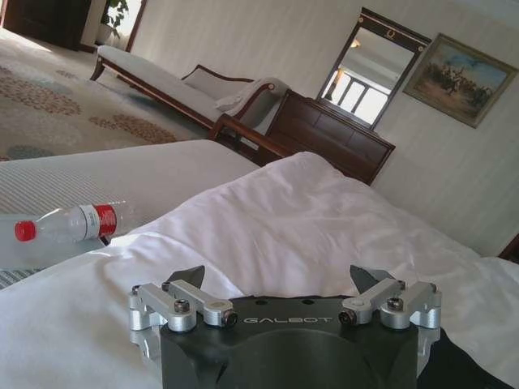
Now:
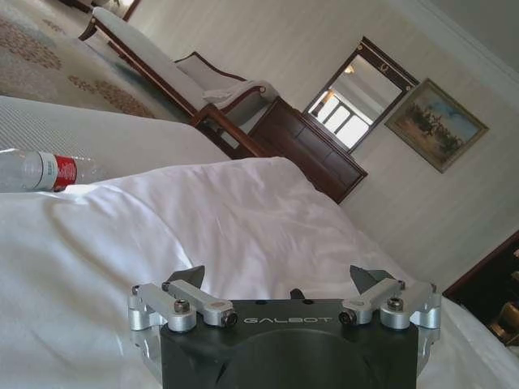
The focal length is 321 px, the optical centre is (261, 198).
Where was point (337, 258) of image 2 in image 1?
[380, 246]
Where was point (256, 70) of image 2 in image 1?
[261, 68]
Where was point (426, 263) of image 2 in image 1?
[476, 225]
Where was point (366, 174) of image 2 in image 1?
[393, 147]
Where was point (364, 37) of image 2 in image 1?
[363, 8]
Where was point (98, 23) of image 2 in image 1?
[105, 61]
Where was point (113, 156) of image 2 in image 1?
[144, 190]
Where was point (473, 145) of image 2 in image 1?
[504, 91]
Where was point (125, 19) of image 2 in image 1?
[127, 50]
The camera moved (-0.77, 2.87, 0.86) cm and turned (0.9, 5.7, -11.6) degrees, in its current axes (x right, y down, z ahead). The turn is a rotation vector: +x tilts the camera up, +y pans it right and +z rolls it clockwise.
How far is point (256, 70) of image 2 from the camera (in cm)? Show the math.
Same point in image 1: (261, 68)
Lens distortion: small
Corrected for the turn = (261, 68) rotated by (-0.9, -5.7, 11.6) degrees = (255, 73)
Parallax in y = 73 − 70 = 3 px, too small to triangulate
Depth by eye ≈ 361.3 cm
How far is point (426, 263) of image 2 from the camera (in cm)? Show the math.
Same point in image 1: (476, 225)
Lens distortion: small
Corrected for the turn = (476, 225) rotated by (-0.9, -5.7, 11.6) degrees = (424, 266)
Parallax in y = 266 − 263 = 3 px, too small to triangulate
Depth by eye ≈ 354.0 cm
